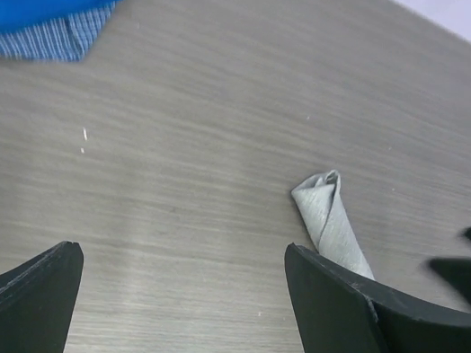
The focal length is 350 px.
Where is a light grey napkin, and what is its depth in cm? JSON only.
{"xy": [317, 196], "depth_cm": 42.2}
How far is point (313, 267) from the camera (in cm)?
11.7
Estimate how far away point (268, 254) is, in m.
0.421
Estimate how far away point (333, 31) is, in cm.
52.1
